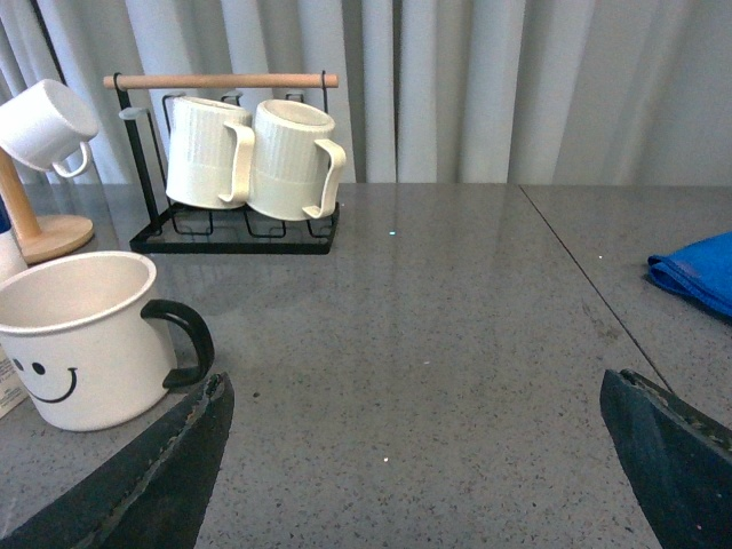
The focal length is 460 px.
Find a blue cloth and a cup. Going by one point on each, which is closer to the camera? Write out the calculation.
Blue cloth: pixel (698, 276), depth ≈ 40.2 cm
Cup: pixel (80, 336), depth ≈ 24.8 cm
Comparison: 24.8 < 40.2
Closer: cup
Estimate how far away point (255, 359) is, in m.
0.349
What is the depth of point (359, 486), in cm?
25.4
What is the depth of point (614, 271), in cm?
46.1
